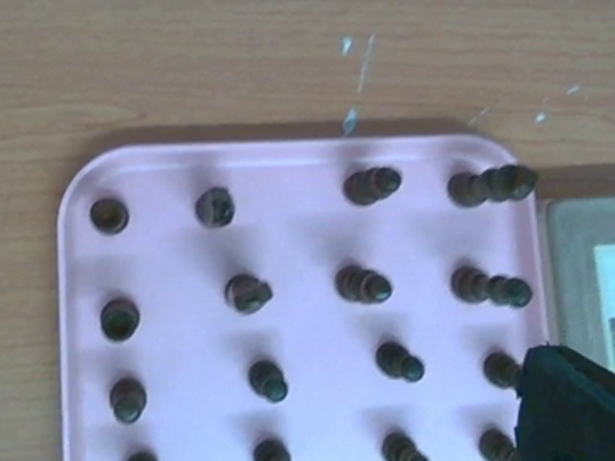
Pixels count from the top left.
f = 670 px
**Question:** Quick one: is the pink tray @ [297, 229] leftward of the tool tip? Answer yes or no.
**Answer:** no

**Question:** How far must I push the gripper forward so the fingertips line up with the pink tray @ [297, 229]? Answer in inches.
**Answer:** 7.5 in

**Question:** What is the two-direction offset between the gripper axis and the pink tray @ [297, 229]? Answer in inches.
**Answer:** 1.0 in right / 3.6 in down

